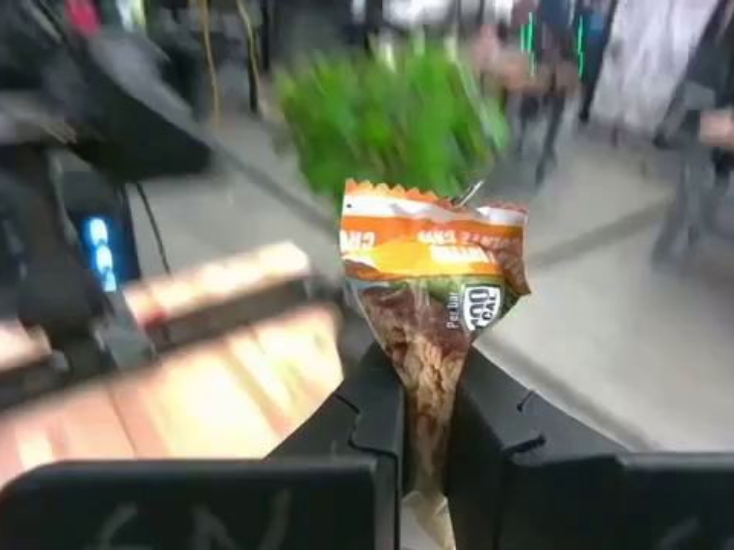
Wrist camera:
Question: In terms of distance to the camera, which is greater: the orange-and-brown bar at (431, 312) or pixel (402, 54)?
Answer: pixel (402, 54)

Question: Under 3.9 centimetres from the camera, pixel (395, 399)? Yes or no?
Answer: no

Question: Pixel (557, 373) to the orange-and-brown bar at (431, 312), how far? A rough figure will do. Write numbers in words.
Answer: two hundred ten centimetres

